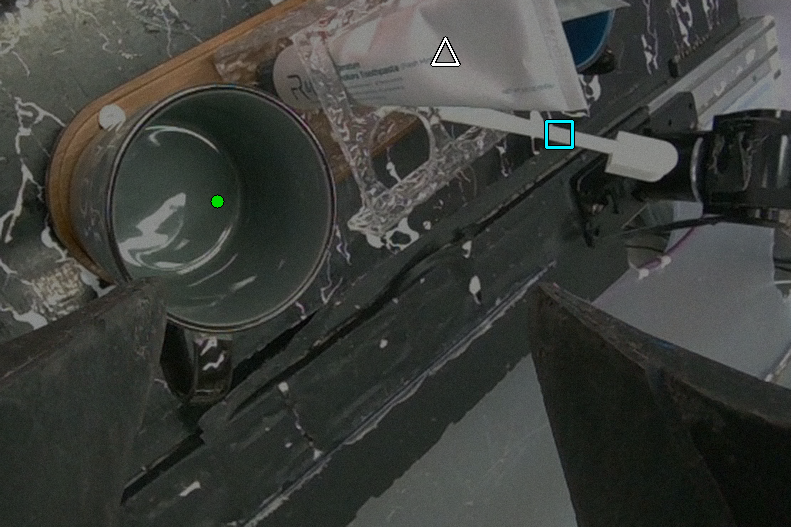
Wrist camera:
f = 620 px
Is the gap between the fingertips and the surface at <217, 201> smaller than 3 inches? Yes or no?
no
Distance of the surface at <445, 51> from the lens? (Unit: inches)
8.4
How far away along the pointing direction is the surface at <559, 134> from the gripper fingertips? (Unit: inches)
5.3
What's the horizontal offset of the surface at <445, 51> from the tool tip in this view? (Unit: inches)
right: 1.3
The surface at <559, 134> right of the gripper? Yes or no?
yes
